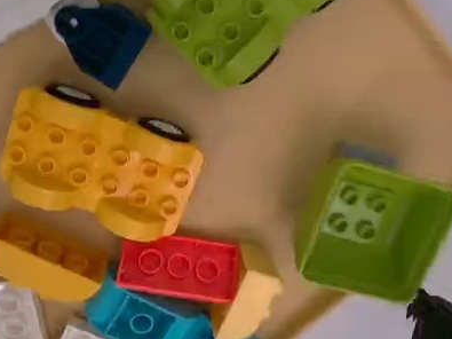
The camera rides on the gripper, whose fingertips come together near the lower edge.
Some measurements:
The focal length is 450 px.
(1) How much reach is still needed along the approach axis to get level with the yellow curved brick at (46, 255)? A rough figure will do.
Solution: 0.12 m
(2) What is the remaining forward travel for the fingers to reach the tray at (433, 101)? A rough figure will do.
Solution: 0.17 m
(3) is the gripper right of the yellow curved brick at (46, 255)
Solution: yes
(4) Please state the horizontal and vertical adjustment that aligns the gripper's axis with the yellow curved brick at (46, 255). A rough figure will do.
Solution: 0.08 m to the left / 0.08 m down
